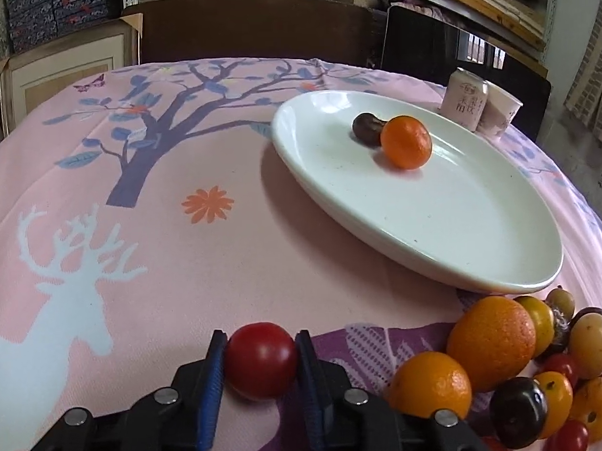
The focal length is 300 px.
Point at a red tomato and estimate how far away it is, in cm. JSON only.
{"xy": [260, 358], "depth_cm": 10.3}
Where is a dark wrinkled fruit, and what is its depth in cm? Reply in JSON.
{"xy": [366, 126], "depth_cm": 23.1}
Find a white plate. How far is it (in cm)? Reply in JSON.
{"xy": [463, 218], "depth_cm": 18.7}
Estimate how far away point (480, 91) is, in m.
0.281
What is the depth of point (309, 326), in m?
0.135
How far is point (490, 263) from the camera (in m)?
0.159
